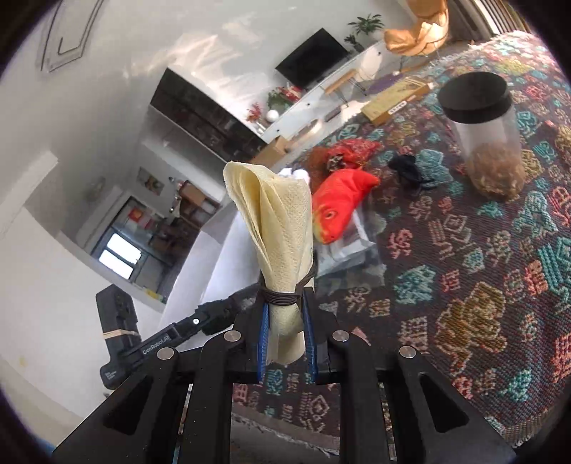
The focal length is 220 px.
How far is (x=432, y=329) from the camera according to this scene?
0.514ft

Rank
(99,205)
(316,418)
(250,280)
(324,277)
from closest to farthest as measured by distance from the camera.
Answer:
(316,418), (324,277), (250,280), (99,205)

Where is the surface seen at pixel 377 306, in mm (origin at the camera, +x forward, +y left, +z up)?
(221, -106, -77)

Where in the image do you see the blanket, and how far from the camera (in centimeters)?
(464, 268), 16.0 centimeters

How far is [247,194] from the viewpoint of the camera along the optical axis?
0.106 metres

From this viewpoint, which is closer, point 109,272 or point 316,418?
point 316,418

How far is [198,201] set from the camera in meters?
4.067

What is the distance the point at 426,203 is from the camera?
23.8 cm

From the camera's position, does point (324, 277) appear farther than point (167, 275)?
No

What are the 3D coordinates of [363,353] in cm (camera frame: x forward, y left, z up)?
(6.6, -2.9, -4.1)

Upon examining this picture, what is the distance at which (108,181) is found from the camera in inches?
145.40

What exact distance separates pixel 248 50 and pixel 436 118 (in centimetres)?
299.7

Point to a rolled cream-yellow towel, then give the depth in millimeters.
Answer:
(282,232), 104 millimeters

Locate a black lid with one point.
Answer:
[474,97]

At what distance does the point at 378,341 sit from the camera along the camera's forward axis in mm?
194

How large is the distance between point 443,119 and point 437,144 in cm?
7.5

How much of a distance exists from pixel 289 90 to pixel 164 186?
11.413 feet

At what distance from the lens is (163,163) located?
390.9cm

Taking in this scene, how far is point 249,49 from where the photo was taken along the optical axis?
2108 millimetres

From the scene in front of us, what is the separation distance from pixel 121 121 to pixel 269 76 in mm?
2594
